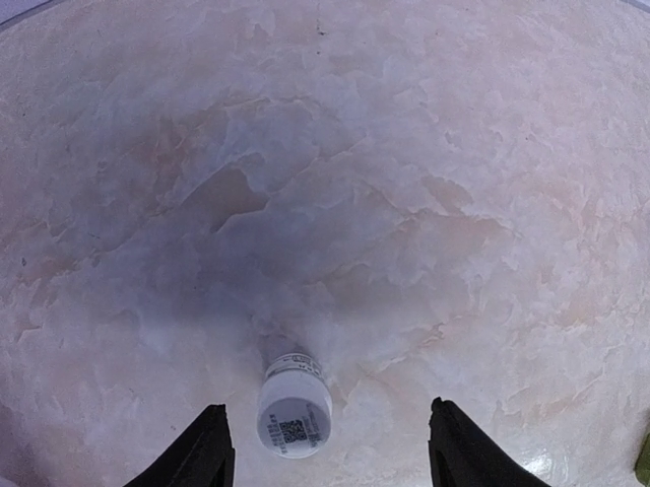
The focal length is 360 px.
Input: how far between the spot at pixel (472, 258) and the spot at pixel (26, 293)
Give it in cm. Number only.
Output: 25.3
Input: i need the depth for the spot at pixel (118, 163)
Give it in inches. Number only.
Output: 6.8
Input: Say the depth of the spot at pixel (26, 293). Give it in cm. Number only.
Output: 16.0
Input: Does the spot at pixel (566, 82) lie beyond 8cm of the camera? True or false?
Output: True.
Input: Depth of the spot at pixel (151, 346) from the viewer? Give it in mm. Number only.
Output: 160
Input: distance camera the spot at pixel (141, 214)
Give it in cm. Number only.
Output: 16.9
